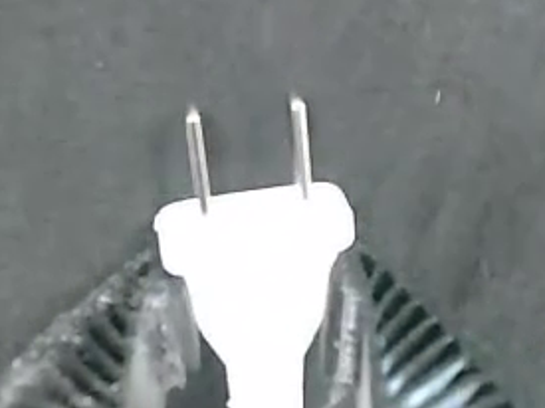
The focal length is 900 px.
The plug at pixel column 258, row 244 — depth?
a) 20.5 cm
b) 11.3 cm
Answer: b
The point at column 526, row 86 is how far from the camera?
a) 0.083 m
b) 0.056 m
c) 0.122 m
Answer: c
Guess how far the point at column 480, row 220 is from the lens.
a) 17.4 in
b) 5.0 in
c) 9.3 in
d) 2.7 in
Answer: b
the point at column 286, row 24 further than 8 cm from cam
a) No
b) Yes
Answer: b
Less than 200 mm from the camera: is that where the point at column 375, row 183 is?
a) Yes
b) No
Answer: a
